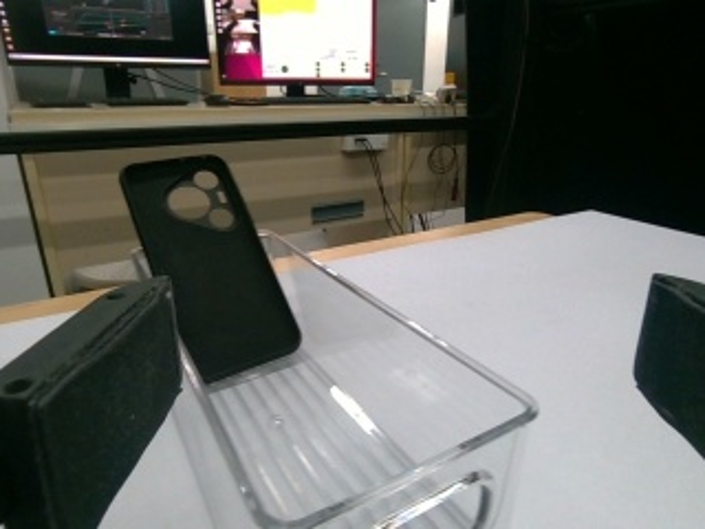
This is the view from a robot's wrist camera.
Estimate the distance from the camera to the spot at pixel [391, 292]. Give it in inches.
17.4 inches
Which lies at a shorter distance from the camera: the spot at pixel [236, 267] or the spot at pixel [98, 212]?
the spot at pixel [236, 267]
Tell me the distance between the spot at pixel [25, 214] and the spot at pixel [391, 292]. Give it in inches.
46.3 inches
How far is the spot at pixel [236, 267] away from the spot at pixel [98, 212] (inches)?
47.1 inches
